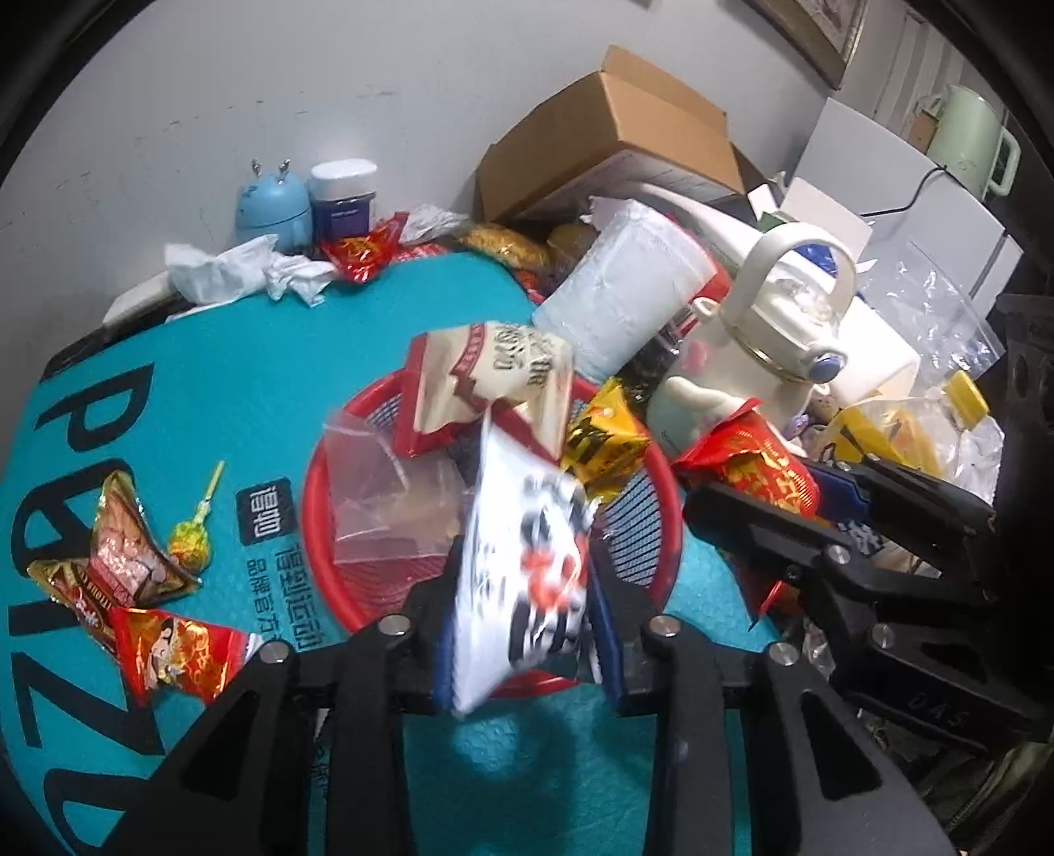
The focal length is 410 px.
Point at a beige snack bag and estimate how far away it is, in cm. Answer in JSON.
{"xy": [494, 380], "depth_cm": 16.6}
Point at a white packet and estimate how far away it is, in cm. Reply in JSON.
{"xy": [528, 565], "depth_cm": 9.5}
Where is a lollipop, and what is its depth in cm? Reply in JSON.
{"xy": [186, 537], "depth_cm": 15.8}
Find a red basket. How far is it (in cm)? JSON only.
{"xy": [317, 523], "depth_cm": 15.2}
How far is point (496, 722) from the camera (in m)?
0.165
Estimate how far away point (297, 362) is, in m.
0.272
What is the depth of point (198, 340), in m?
0.262
